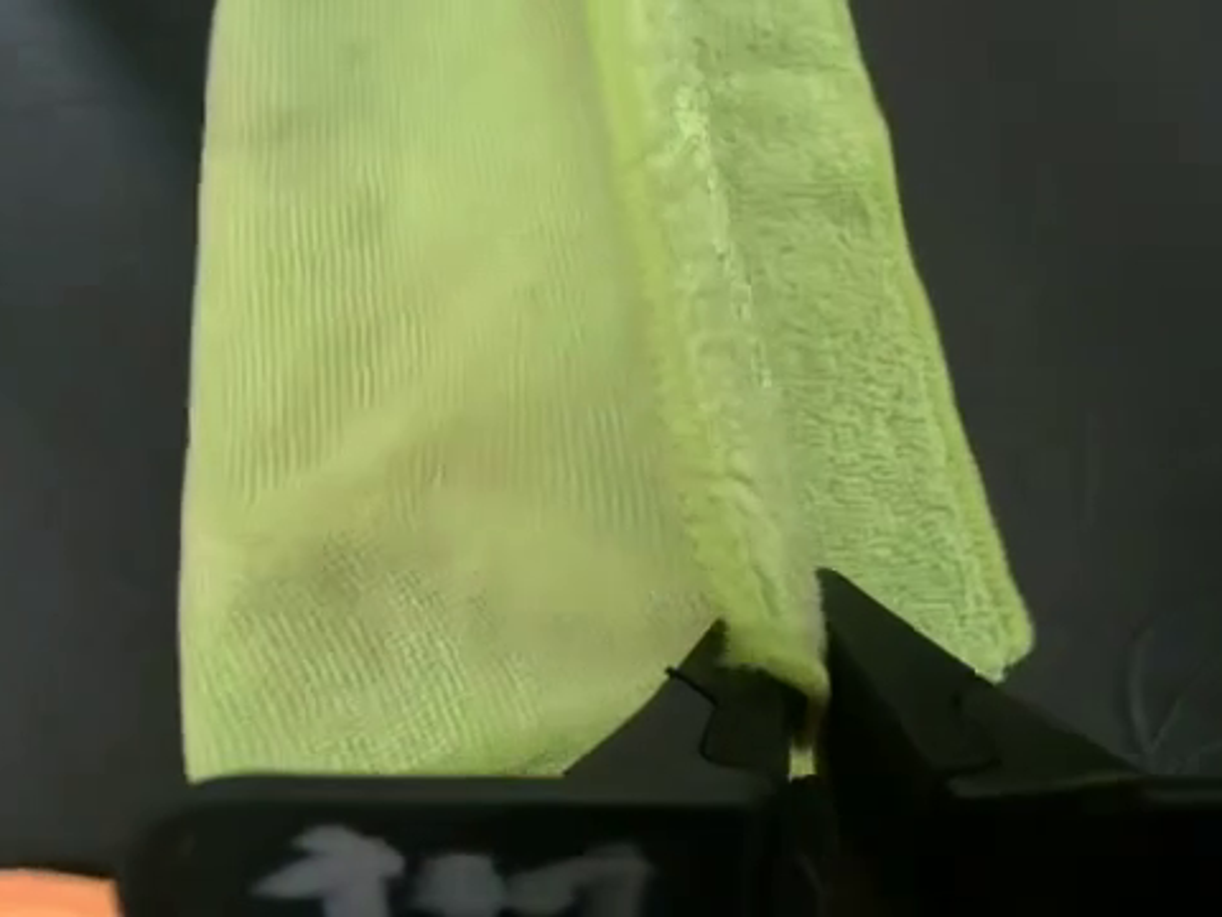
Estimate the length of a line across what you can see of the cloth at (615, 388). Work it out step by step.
True size ≈ 14.5 cm
Edge pixels: (194, 388), (948, 388)
Size in the image = 948 − 194 = 754 px
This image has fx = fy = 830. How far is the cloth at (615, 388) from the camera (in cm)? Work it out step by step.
Depth = focal length × true size / size in the image = 830 × 14.5 / 754 = 16.0 cm
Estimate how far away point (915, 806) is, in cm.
6.3
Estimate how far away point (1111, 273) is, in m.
0.175
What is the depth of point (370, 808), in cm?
3.5
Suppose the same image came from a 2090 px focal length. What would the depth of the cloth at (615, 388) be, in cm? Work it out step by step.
Depth = focal length × true size / size in the image = 2090 × 14.5 / 754 = 40.2 cm
